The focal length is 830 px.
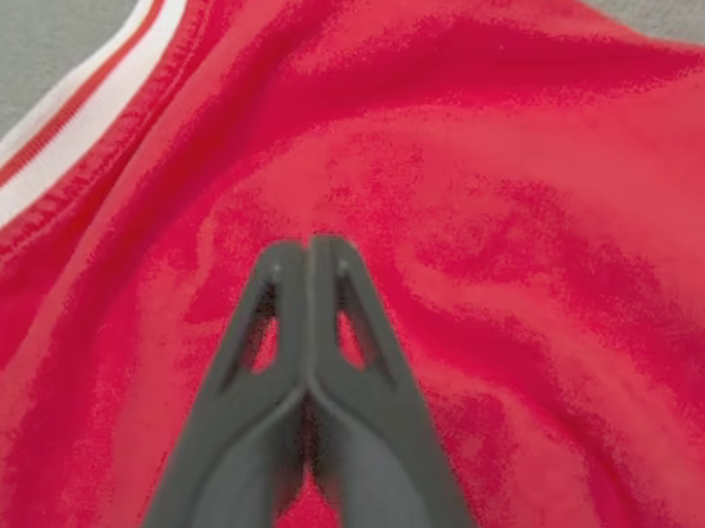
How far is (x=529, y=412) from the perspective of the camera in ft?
0.423

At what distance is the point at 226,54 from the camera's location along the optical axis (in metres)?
0.181

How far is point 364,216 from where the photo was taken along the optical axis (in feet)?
0.516

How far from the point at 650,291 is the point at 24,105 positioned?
0.818ft

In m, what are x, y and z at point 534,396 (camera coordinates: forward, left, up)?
(0.131, -0.027, -0.020)

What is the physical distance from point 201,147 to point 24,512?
0.080 metres

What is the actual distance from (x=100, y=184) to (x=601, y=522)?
120mm

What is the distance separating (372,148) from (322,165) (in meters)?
0.011

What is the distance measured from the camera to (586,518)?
0.117m

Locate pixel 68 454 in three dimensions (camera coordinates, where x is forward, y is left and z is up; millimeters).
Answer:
(156, 54, -36)

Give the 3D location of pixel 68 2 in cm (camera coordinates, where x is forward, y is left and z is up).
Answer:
(35.8, 12.9, 11.8)

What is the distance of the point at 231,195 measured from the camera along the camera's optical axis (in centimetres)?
16.9

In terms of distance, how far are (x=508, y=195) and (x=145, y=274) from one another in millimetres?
74

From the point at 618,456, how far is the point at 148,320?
0.088 metres

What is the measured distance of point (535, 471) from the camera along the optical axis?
121mm

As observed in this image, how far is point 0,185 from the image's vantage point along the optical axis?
0.184m

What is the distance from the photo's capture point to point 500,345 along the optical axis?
13.5 centimetres

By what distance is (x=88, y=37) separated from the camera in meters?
0.322
